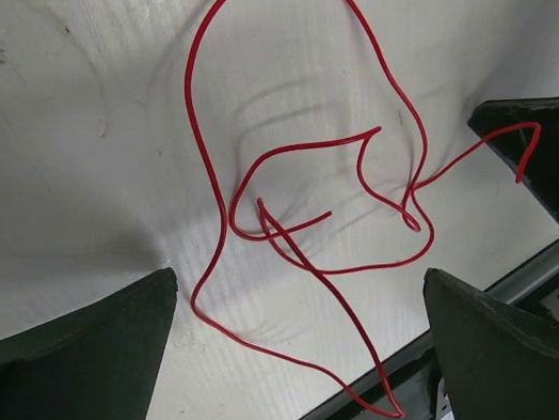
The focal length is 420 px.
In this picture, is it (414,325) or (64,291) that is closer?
(64,291)

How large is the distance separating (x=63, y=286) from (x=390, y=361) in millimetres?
216

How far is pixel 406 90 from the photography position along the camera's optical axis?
0.553 feet

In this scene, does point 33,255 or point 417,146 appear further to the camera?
point 417,146

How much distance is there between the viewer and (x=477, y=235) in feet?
0.822

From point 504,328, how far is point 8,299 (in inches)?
5.41

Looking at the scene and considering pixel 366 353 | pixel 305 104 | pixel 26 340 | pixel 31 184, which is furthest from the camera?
pixel 366 353

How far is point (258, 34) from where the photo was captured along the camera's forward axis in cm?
12.8

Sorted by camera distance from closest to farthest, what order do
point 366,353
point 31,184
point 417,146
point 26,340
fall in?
point 26,340
point 31,184
point 417,146
point 366,353

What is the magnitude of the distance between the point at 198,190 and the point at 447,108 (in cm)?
11.6

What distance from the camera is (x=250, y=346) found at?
0.191 meters

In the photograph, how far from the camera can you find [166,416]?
7.39 inches

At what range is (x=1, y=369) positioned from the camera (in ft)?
0.215

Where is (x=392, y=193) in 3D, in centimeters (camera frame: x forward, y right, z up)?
(19.3, 5.2, 0.7)

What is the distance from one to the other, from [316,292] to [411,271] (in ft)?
0.217

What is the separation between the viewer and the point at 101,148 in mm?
121

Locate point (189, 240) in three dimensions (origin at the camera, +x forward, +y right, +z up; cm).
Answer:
(15.0, -3.2, -1.1)

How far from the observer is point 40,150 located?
0.374 ft

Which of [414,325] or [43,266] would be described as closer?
[43,266]

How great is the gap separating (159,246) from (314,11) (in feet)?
0.303

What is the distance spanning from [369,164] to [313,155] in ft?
0.099

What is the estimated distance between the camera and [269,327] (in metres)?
0.194

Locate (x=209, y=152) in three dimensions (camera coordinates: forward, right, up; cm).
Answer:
(13.9, -2.3, 1.8)
